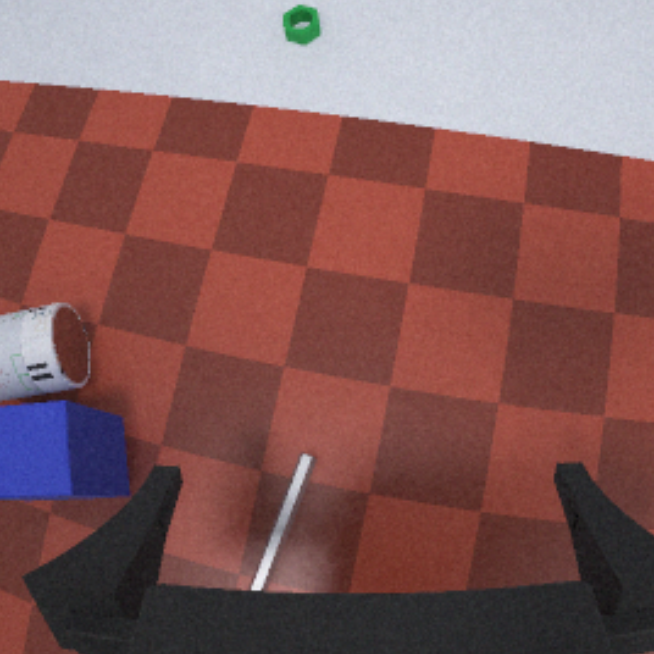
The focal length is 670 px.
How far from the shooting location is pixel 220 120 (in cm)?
27.8

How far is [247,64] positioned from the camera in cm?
28.4

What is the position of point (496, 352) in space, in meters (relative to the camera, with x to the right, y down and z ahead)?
(0.061, 0.010, 0.241)

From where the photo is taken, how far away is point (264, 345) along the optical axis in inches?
9.94

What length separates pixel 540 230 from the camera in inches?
9.79

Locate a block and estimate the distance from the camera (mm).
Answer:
(40,452), 204 mm

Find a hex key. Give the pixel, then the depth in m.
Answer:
(281, 523), 0.231 m

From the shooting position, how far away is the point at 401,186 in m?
0.26

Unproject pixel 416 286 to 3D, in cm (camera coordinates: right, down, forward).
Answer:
(3.3, -1.5, 25.0)

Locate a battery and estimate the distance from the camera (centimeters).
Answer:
(8, 357), 22.9 centimeters

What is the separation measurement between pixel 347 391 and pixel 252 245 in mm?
69

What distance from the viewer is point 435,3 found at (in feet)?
0.92

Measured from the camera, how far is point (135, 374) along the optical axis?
25.6 cm

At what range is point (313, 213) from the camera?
0.26 meters

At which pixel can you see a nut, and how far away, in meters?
(303, 32), 0.275 meters
